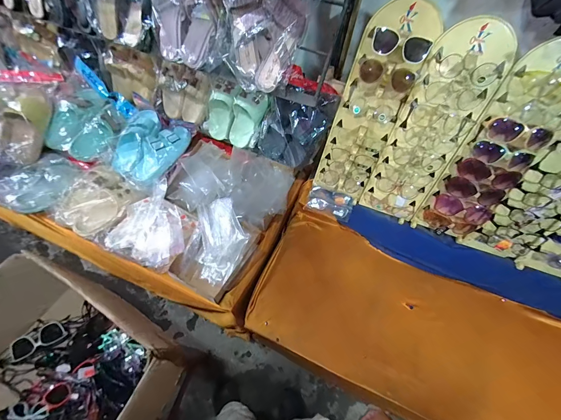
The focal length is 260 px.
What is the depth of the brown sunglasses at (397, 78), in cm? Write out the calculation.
Edge pixels: (359, 68), (413, 84)
Actual size ≈ 13.6 cm
Size in the image = √((413 − 359)² + (84 − 68)²) = 56 px
Distance = focal length × actual size / size in the image = 260 × 13.6 / 56 = 63.1 cm
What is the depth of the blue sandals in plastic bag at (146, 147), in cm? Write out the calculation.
Edge pixels: (156, 112), (118, 173)
Actual size ≈ 24.4 cm
Size in the image = √((156 − 118)² + (173 − 112)²) = 72 px
Distance = focal length × actual size / size in the image = 260 × 24.4 / 72 = 88.1 cm
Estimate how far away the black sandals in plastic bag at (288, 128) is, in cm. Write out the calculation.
Edge pixels: (304, 105), (282, 163)
Actual size ≈ 19.3 cm
Size in the image = √((304 − 282)² + (163 − 105)²) = 62 px
Distance = focal length × actual size / size in the image = 260 × 19.3 / 62 = 80.9 cm
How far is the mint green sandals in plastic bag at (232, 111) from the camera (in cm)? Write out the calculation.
Edge pixels: (231, 79), (210, 137)
Actual size ≈ 20.3 cm
Size in the image = √((231 − 210)² + (137 − 79)²) = 62 px
Distance = focal length × actual size / size in the image = 260 × 20.3 / 62 = 85.1 cm
